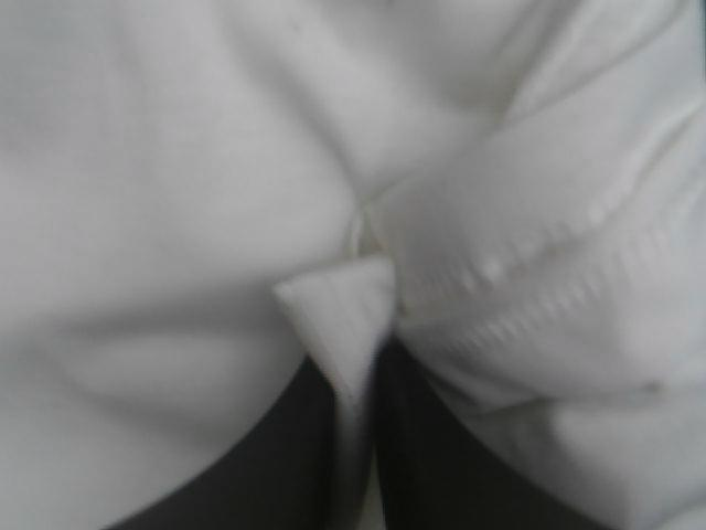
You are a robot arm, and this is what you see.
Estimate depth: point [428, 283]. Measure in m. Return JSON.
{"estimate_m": 0.115}
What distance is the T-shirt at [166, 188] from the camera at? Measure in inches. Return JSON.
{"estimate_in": 4.7}
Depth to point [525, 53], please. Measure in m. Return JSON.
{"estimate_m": 0.107}
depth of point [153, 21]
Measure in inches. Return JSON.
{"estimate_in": 4.4}
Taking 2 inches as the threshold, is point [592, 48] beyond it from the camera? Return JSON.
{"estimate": true}
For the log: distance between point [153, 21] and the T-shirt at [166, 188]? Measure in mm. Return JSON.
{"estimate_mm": 34}
